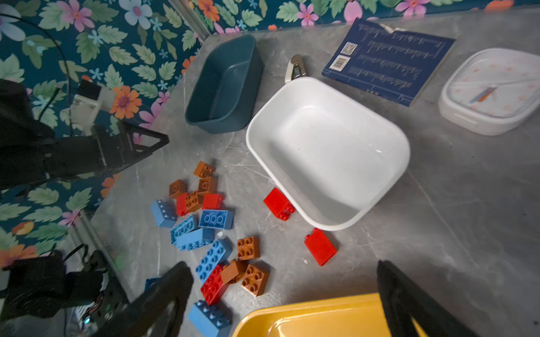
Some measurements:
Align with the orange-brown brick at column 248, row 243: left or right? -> With respect to the fingers, the orange-brown brick at column 248, row 243 is located on the left.
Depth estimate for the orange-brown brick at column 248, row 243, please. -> In camera coordinates, the orange-brown brick at column 248, row 243 has a depth of 0.311 m.
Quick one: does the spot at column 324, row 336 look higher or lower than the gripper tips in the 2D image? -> The spot at column 324, row 336 is lower in the 2D image.
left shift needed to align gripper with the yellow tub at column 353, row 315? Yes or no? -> no
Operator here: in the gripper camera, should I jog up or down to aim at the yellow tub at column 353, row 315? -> To point right at the yellow tub at column 353, row 315, the image-frame shift for the gripper is down.
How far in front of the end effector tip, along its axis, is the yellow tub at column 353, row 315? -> The axial distance from the jaws to the yellow tub at column 353, row 315 is 0.069 m.
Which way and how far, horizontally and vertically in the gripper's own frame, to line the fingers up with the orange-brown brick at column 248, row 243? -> The sideways and vertical offset from the gripper's axis to the orange-brown brick at column 248, row 243 is 0.053 m left and 0.165 m down.
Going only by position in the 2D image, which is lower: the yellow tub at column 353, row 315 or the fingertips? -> In the 2D image, the yellow tub at column 353, row 315 appears lower than the fingertips.
